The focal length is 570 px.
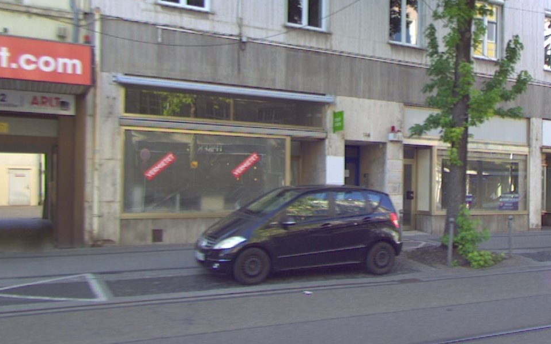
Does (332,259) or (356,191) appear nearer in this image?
(332,259)

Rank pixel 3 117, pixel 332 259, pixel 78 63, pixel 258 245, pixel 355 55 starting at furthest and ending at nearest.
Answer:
pixel 355 55, pixel 3 117, pixel 78 63, pixel 332 259, pixel 258 245

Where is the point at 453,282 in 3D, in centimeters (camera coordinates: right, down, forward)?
(266, 159, 818)

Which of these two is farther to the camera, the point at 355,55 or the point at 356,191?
the point at 355,55

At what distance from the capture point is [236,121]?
14.8 meters

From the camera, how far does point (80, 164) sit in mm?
13347

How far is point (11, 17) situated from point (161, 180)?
4.55 metres

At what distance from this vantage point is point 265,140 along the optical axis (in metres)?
16.6

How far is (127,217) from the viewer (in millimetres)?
13742

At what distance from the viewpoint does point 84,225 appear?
13.4m

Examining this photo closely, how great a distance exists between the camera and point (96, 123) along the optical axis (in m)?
13.5

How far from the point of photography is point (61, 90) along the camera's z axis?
13.1 meters

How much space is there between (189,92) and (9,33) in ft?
23.3

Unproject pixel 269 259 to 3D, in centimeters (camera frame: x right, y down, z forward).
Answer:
(-8, 152, 1029)

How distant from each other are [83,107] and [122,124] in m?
0.88

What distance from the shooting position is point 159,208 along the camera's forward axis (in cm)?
1402

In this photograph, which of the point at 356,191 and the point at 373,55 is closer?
the point at 356,191

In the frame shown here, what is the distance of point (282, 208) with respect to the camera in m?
9.73

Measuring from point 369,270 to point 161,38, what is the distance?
7594 mm

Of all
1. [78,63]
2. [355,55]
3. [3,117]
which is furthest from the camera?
[355,55]

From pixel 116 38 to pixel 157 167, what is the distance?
9.70 feet

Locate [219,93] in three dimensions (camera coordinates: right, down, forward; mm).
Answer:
(-1637, -2329, 17965)

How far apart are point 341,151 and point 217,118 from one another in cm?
475
